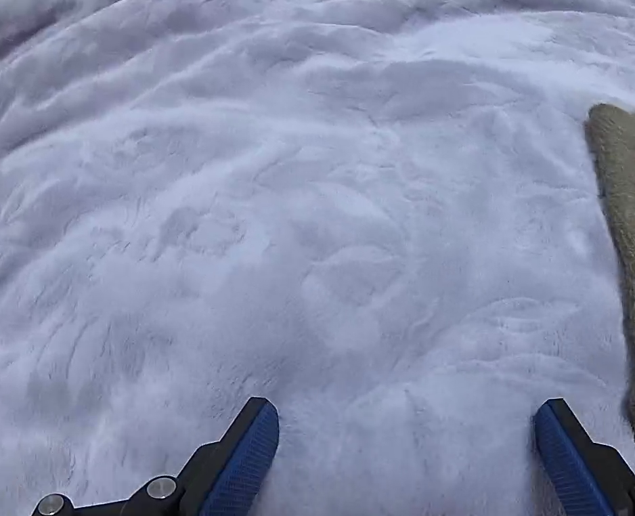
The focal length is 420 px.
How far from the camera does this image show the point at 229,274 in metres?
0.15

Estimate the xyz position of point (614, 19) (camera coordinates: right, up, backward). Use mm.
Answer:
(238, 217, -250)

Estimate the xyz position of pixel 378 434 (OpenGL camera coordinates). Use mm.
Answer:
(16, -48, -107)

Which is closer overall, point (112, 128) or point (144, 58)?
point (112, 128)

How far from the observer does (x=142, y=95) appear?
0.24m

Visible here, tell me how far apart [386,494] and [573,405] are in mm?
62

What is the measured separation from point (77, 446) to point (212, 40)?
256mm

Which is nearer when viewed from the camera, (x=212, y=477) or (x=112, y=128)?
(x=212, y=477)

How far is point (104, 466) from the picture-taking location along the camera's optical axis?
0.362ft

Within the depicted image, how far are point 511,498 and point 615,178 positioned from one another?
0.14 m

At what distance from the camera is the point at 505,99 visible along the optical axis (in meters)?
0.19

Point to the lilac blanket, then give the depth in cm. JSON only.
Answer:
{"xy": [265, 168], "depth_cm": 18.1}

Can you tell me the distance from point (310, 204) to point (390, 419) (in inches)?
3.48

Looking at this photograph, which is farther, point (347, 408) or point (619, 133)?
point (619, 133)

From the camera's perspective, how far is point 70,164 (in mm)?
205

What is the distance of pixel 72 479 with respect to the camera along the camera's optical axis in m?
0.11

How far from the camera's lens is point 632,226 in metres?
0.13

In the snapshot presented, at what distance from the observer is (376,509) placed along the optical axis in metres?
0.09
